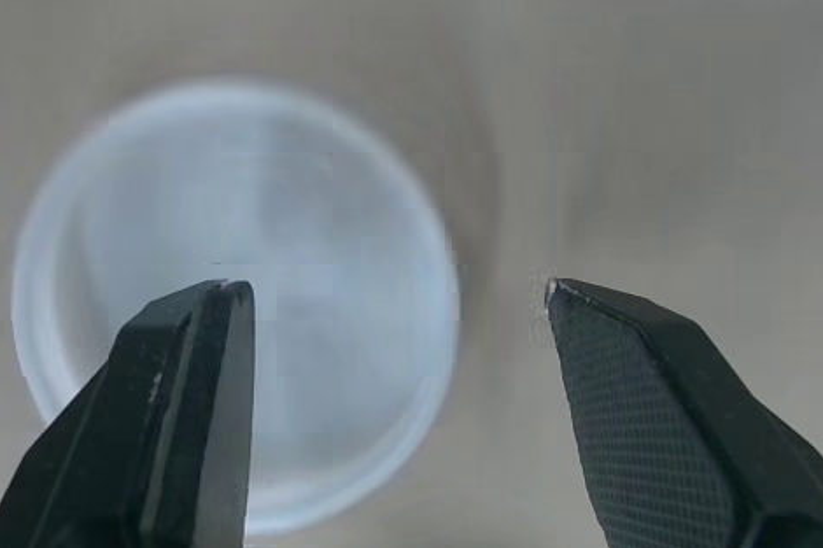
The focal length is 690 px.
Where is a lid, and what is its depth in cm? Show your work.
Pixel: (314, 342)
Edge pixels: (44, 183), (441, 404)
Size in pixels = √((441 - 44)² + (404 - 183)²) = 454 px
Physical size ≈ 7.4 cm
Depth = focal length × physical size / size in pixels = 690 × 7.4 / 454 = 11.2 cm
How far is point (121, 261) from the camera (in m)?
0.11
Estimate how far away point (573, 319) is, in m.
0.09
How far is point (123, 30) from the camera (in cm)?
11.1
